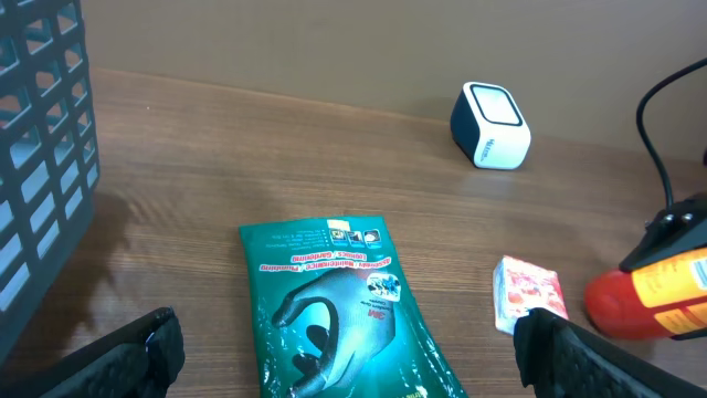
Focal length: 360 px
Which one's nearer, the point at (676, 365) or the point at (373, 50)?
The point at (676, 365)
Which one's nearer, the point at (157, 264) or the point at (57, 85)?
The point at (57, 85)
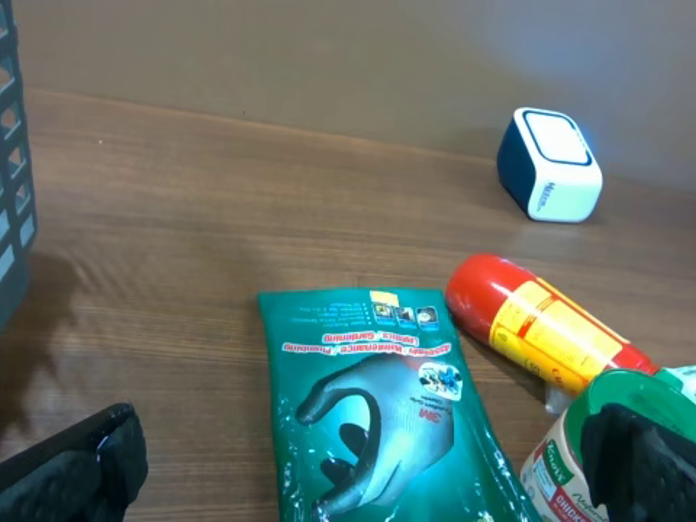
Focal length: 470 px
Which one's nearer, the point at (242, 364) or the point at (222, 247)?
The point at (242, 364)
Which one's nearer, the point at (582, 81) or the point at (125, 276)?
The point at (125, 276)
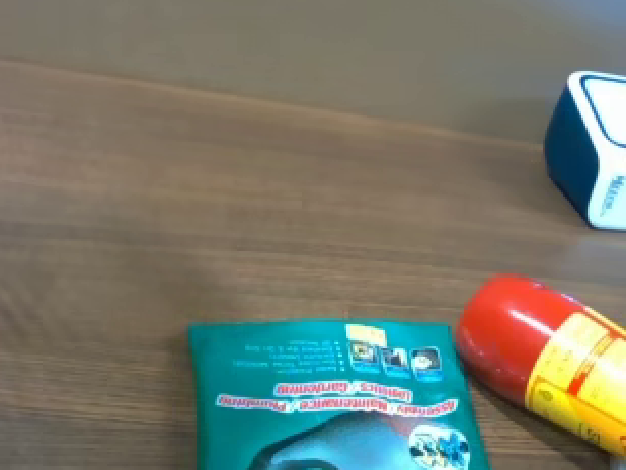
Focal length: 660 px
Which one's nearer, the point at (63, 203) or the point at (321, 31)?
The point at (63, 203)
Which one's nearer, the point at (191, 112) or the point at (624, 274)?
The point at (624, 274)
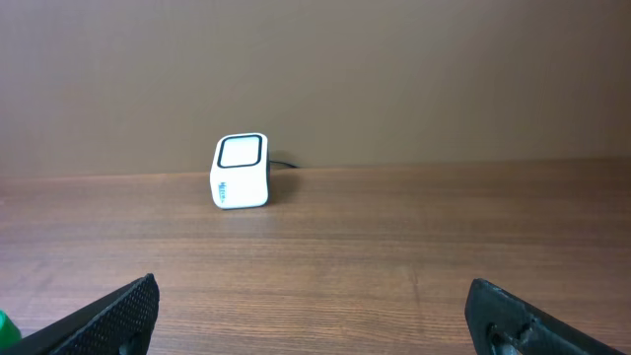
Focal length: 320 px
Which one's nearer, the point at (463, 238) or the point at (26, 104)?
The point at (463, 238)
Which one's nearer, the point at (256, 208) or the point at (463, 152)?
The point at (256, 208)
